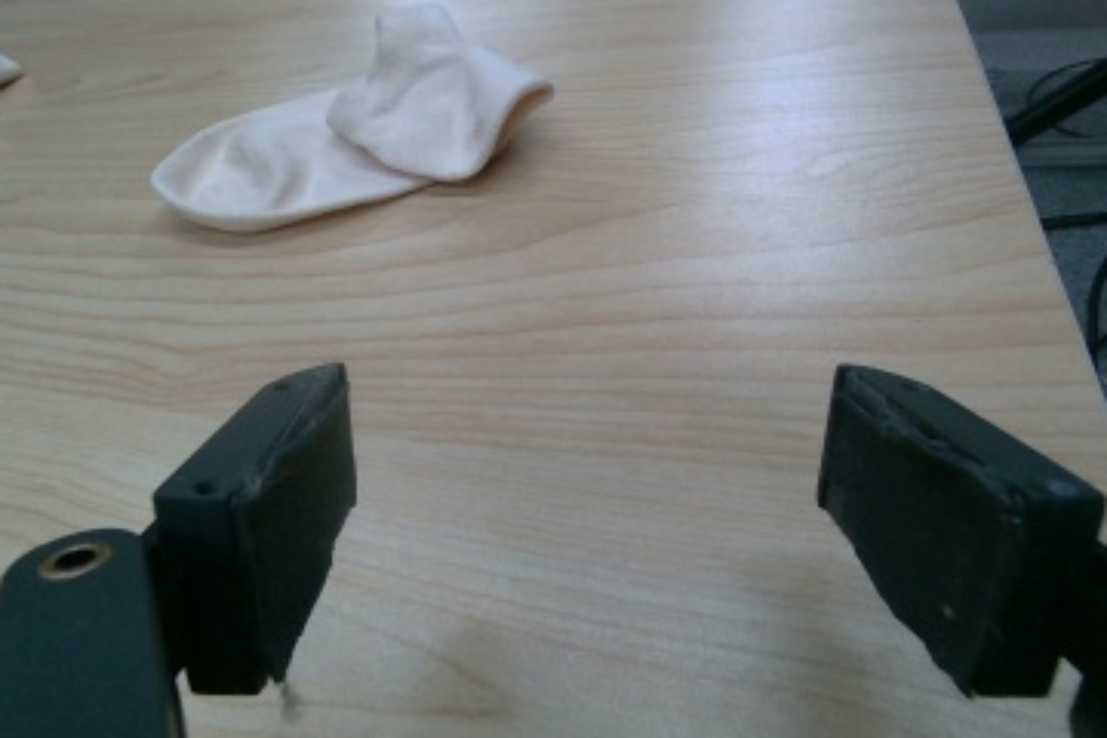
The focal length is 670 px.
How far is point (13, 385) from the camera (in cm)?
18.2
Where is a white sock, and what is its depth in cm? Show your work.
Position in the image: (330, 152)
Opposite edges: (221, 227), (489, 53)
Apparent span = sqrt((489 - 221)**2 + (227 - 53)**2) = 320 px
True span ~ 10.5 cm
Distance from the camera = focal length * true span / apparent span = 670 * 10.5 / 320 = 22.0 cm
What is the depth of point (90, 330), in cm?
19.3
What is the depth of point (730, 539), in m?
0.123
